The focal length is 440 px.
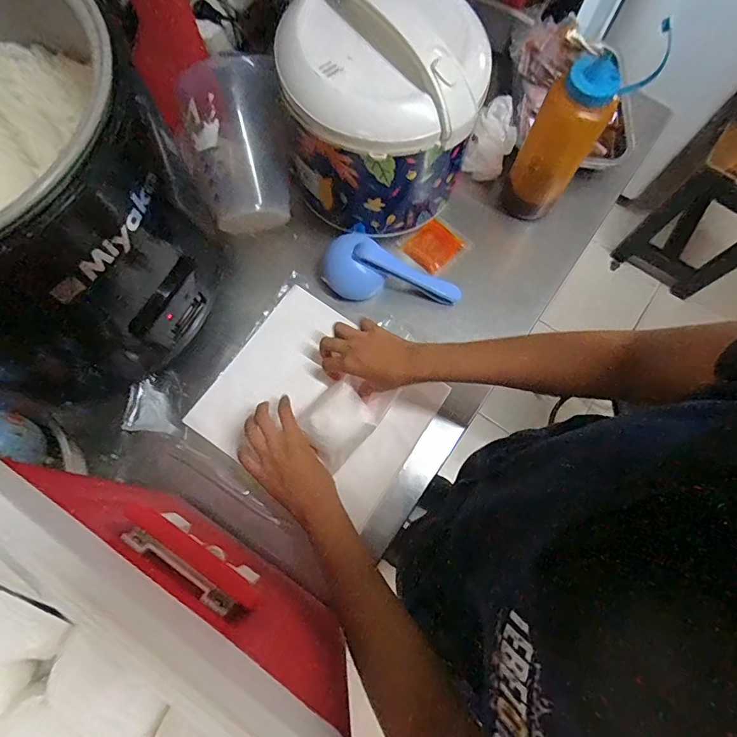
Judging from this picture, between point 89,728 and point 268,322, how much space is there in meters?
0.46

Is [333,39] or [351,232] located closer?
[333,39]

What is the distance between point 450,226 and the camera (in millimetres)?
674

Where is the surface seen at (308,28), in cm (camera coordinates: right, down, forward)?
(-6.6, -37.3, 48.6)

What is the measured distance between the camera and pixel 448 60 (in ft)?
1.51

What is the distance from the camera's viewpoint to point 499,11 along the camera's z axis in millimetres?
682

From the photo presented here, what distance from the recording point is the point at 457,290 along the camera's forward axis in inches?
25.30

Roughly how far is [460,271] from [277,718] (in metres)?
0.58

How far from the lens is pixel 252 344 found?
2.046 ft

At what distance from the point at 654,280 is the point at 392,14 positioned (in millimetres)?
1365

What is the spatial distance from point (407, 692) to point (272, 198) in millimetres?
583

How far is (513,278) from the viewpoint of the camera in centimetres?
66.5

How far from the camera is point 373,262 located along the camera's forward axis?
59.6cm

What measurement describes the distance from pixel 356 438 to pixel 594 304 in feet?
4.44

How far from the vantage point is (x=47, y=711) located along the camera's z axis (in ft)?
0.90

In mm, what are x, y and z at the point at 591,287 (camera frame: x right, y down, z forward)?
(789, -286, 1567)

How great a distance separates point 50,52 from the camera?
0.46 m

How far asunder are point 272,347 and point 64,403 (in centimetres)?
26.4

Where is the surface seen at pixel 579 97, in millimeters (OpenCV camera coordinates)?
(240, -308, 505)

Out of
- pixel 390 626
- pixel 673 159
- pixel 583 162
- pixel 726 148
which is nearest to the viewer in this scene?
pixel 390 626

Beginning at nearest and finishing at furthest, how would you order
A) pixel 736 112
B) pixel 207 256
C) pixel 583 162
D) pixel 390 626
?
pixel 390 626 < pixel 207 256 < pixel 583 162 < pixel 736 112

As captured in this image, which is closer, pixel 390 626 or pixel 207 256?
pixel 390 626
